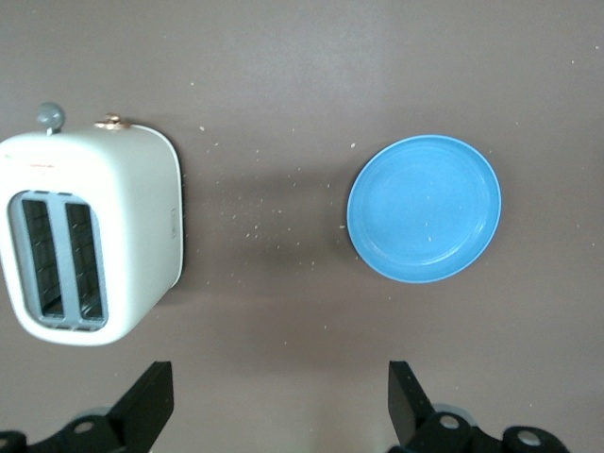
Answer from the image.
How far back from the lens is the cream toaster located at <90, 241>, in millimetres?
around 380 millimeters
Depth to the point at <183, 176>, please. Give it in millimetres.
around 491 millimeters
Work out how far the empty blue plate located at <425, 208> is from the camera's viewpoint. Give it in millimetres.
around 491 millimeters
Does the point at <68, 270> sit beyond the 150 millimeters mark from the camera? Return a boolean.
true
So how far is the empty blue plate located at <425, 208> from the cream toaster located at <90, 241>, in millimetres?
around 404 millimeters
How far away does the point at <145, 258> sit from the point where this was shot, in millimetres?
around 397 millimeters
